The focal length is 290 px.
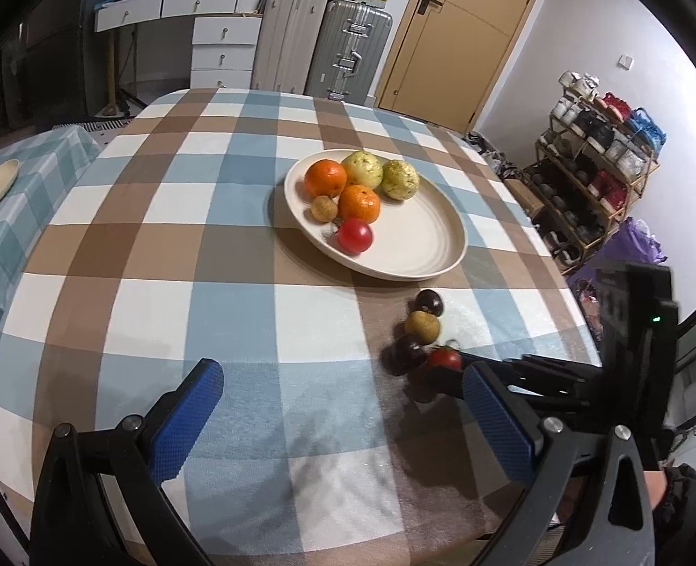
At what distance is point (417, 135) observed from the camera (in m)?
0.582

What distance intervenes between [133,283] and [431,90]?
2878 millimetres

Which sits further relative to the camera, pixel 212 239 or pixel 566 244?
pixel 566 244

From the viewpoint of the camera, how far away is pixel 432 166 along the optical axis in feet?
1.630

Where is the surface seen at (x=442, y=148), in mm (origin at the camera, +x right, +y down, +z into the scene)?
(214, -301, 575)

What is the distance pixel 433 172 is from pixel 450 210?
0.157 m

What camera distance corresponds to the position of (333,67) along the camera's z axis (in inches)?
52.63

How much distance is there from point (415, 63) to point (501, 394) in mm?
2794

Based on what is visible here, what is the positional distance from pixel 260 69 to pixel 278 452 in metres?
1.821

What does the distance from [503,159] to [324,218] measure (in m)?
2.237

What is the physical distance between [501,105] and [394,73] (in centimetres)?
116.6

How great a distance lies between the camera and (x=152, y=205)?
0.861 ft

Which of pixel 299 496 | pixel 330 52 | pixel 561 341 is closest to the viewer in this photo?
pixel 299 496

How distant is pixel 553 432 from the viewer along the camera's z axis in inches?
2.31

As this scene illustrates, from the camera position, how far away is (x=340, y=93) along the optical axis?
4.898 ft

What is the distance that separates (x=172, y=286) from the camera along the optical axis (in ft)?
0.717

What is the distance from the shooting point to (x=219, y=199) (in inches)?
11.58

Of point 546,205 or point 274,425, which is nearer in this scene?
point 274,425

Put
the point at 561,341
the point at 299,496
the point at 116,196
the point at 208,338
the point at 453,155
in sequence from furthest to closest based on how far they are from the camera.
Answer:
1. the point at 453,155
2. the point at 561,341
3. the point at 116,196
4. the point at 208,338
5. the point at 299,496

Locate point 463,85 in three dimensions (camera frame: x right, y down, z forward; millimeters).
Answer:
(1140, -1915, 2155)

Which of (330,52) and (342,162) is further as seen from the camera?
(330,52)

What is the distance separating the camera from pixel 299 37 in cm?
115.3

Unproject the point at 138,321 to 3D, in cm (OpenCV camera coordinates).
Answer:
(-17.2, 3.3, 19.0)
